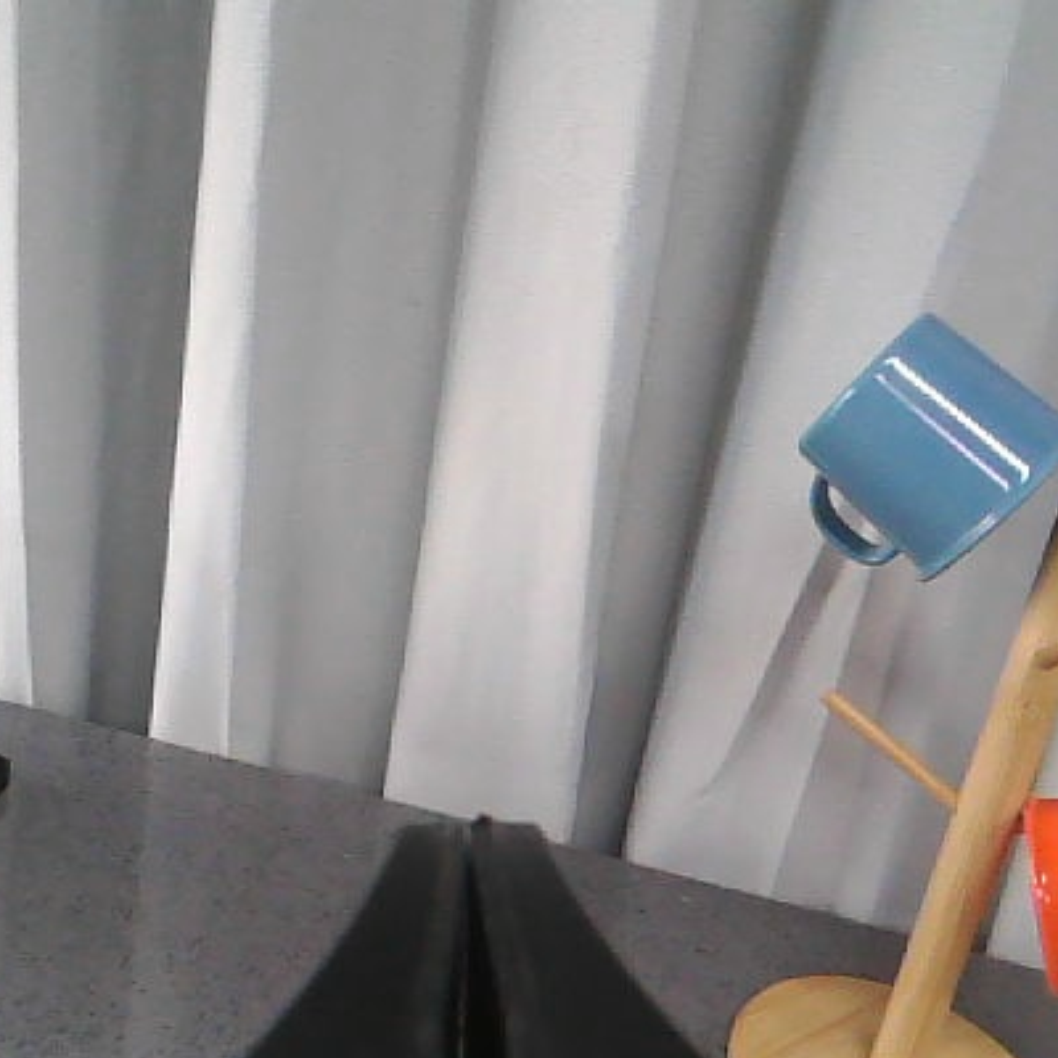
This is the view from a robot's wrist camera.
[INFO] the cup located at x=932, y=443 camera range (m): 0.428
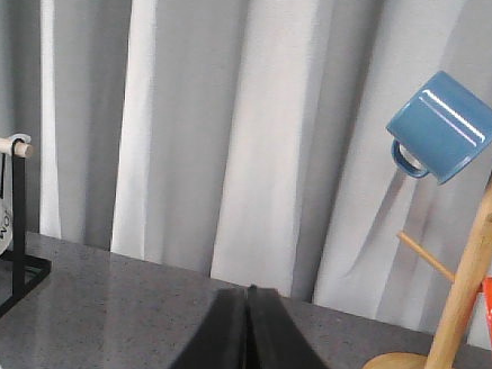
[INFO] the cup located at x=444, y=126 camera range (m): 0.428
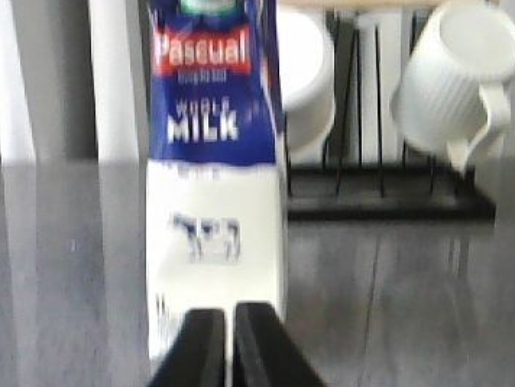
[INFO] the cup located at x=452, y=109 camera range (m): 0.547
